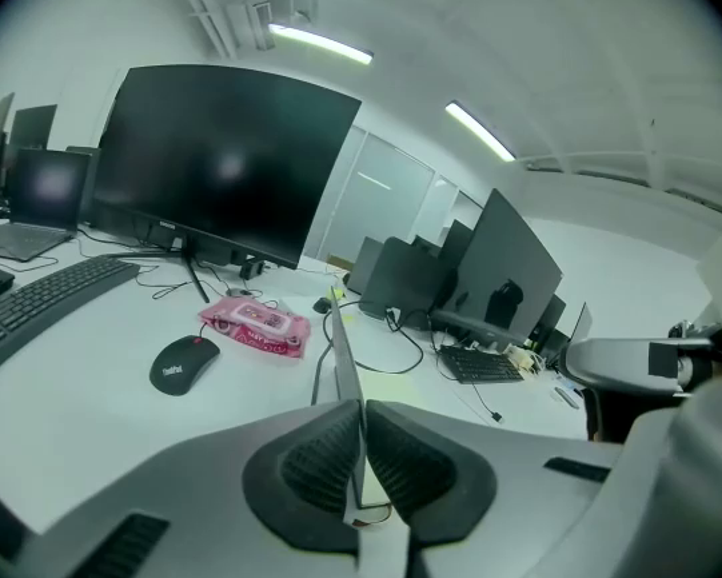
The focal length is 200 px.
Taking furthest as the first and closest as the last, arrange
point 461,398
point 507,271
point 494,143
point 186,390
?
point 494,143 → point 507,271 → point 461,398 → point 186,390

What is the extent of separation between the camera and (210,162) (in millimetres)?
323

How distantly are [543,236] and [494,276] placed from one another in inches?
142.52

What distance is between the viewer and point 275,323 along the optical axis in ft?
1.114

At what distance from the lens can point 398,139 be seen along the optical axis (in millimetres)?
2911

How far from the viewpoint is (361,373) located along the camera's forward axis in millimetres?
354

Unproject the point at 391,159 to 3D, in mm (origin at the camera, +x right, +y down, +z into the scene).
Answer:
(491, -2115, 3008)

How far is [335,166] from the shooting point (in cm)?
289.2

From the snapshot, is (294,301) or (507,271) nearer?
(294,301)

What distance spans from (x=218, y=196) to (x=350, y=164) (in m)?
3.119

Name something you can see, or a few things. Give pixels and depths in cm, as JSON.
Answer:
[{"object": "flat page", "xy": [403, 389], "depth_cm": 35.2}]

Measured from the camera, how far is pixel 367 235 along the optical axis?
10.877 feet

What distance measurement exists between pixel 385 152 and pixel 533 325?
3.262 metres

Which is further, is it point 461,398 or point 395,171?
point 395,171

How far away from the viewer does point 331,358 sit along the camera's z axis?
0.361 meters

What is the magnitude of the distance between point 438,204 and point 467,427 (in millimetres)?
3907

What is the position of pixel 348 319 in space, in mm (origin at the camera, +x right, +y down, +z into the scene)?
(-33, 85, 557)

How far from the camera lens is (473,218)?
3.653 metres
